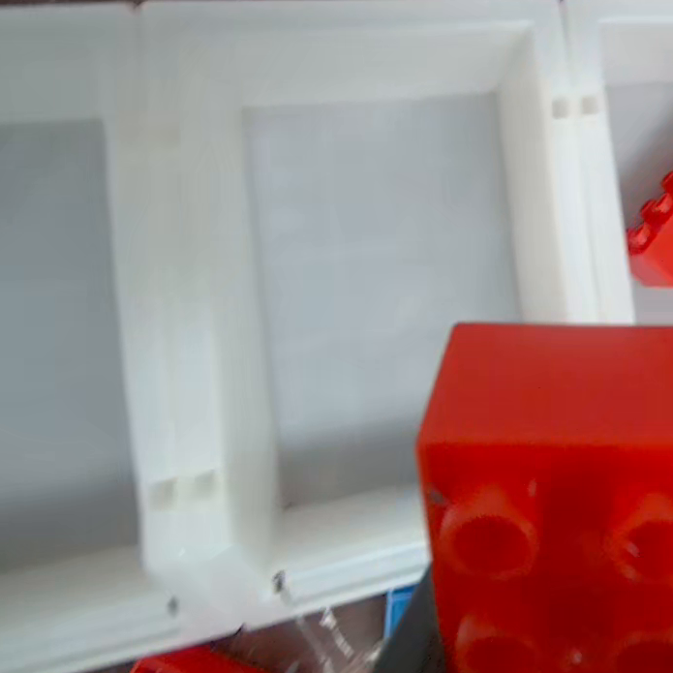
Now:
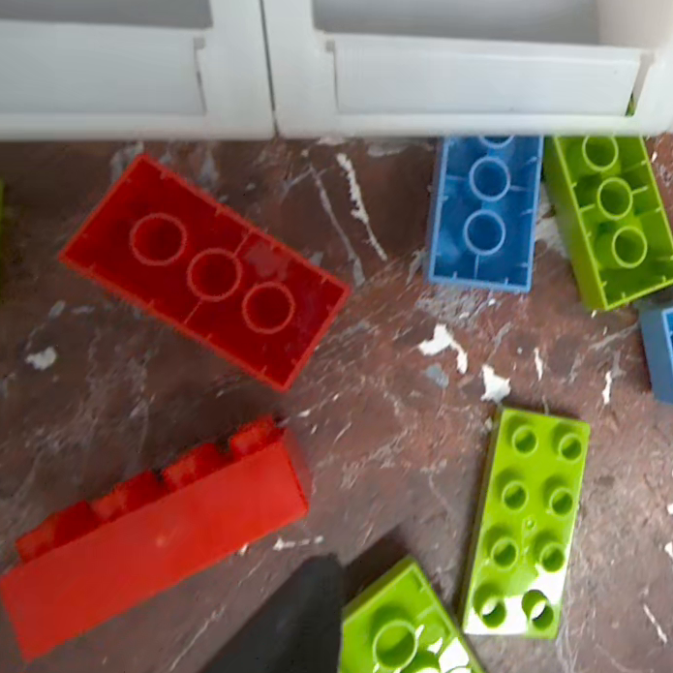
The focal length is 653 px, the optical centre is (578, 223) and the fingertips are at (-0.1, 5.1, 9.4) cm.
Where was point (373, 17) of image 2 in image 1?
[330, 441]
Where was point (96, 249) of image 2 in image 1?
out of view
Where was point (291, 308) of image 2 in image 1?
out of view
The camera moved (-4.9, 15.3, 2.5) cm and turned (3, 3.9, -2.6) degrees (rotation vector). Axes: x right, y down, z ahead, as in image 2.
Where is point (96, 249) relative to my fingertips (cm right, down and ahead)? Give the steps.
Match in image 1: out of view, so can't triangulate
Depth by eye ≈ 16.8 cm
Right of the camera = (x − centre x) × depth ÷ focal length = (96 − 578) × 16.8 ÷ 653 = -12.4 cm
Down from the camera = (y − centre y) × depth ÷ focal length = (249 − 223) × 16.8 ÷ 653 = 0.7 cm
Offset = (right, down, depth) − fingertips = (-12.4, 0.7, 16.8) − (-0.1, 5.1, 9.4) = (-12.3, -4.4, 7.4) cm
Would closing now pinch that exact spot? no
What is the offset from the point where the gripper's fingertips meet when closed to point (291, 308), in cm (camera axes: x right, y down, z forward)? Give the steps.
Match in image 1: out of view, so can't triangulate
Depth by eye ≈ 18.2 cm
Right of the camera ≈ -8.0 cm
Down from the camera ≈ 2.2 cm
Offset = (right, down, depth) − fingertips = (-8.0, 2.2, 18.2) − (-0.1, 5.1, 9.4) = (-7.9, -2.9, 8.8) cm
Would closing now pinch that exact spot? no
